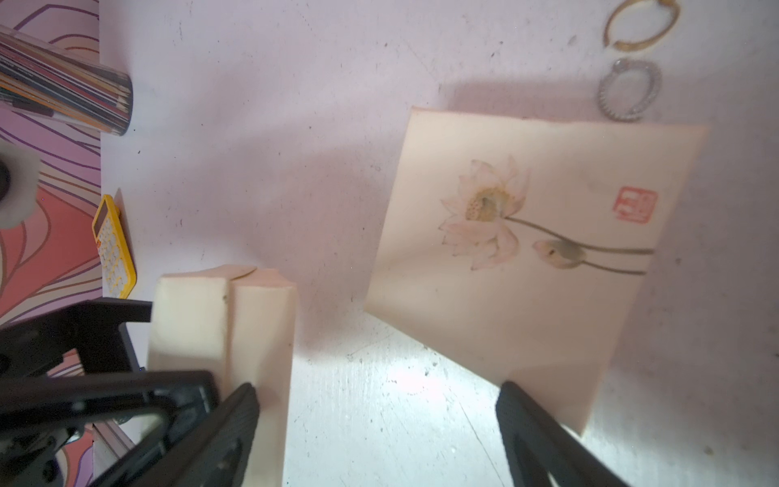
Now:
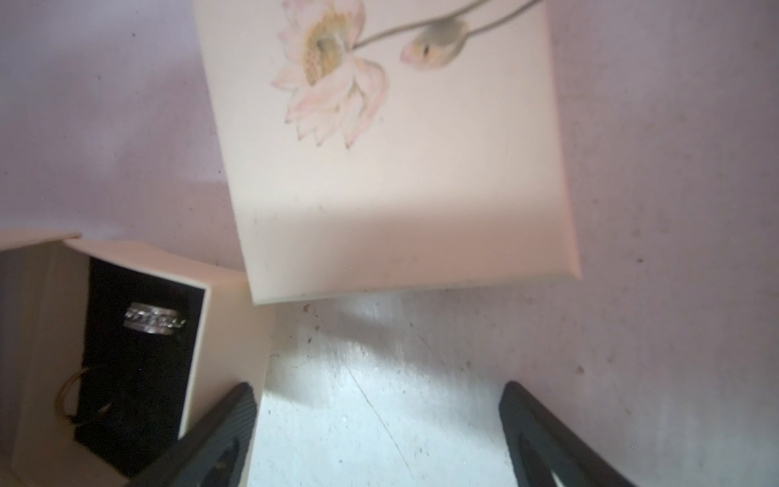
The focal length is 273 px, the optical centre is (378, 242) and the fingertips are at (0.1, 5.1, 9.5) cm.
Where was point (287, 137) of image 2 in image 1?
[435, 237]
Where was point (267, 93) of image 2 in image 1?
[435, 204]
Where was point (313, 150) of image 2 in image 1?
[448, 256]
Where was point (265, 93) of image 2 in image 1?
[434, 203]
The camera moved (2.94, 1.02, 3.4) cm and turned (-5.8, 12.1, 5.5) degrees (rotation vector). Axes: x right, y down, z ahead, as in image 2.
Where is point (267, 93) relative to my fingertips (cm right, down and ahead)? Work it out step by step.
Match in image 1: (435, 204)
Lens distortion: small
With the camera's turn undone = (435, 204) rotated by (5.8, -12.1, -5.5) degrees = (372, 174)
Shift in x = 372 - 267 = 105 px
Pixels from centre = 372 - 378 = -6 px
Depth = (focal length * move right - pixels from centre * move ahead) / shift = (273 * 2.94 - (-6) * 3.4) / 105 = (802.62 - (-20.4)) / 105 = 823.02 / 105 = 7.8 cm
Right of the camera ~ -3.2 cm
Down from the camera ~ -4.0 cm
Offset = (right, down, depth) - fingertips = (-3.2, -4.0, 7.8) - (0.1, 5.1, 9.5) = (-3.3, -9.1, -1.7) cm
Between the fingers? no
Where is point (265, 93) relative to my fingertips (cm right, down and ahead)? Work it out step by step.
Match in image 1: (434, 203)
Lens distortion: small
With the camera's turn undone = (434, 203) rotated by (5.8, -12.1, -5.5) degrees = (371, 173)
Shift in x = 371 - 265 = 106 px
Pixels from centre = 371 - 378 = -7 px
Depth = (focal length * move right - pixels from centre * move ahead) / shift = (273 * 2.94 - (-7) * 3.4) / 106 = (802.62 - (-23.8)) / 106 = 826.42 / 106 = 7.8 cm
Right of the camera ~ -3.2 cm
Down from the camera ~ -4.0 cm
Offset = (right, down, depth) - fingertips = (-3.2, -4.0, 7.8) - (0.1, 5.1, 9.5) = (-3.3, -9.1, -1.7) cm
Between the fingers? no
